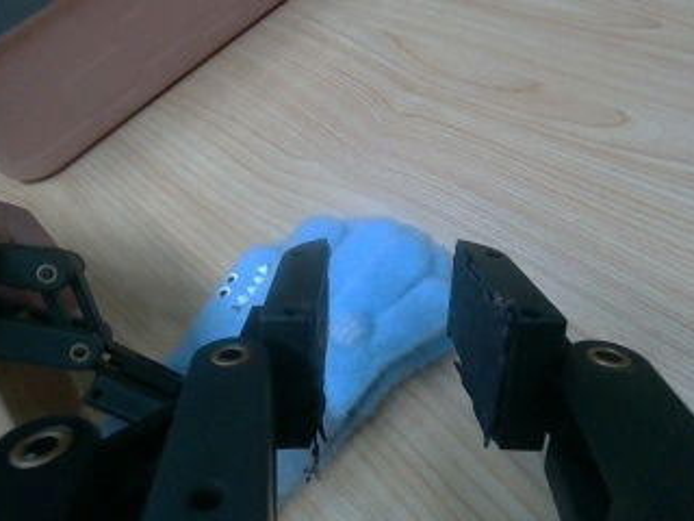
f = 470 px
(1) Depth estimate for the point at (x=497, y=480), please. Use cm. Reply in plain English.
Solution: 14.2 cm from the camera.
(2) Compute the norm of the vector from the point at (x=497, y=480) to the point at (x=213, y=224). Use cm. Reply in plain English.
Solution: It comes to 16.0 cm.
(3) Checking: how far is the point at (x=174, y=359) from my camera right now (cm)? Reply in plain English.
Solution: Close to 17.8 cm.
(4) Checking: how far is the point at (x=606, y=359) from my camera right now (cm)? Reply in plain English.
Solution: About 7.2 cm.
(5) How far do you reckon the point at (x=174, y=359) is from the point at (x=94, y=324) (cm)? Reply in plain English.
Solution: Around 5.0 cm.
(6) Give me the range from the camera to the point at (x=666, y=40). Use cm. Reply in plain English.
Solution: The camera is 21.9 cm from the point at (x=666, y=40).
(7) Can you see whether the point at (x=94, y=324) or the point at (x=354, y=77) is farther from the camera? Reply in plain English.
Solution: The point at (x=354, y=77), it's more distant.
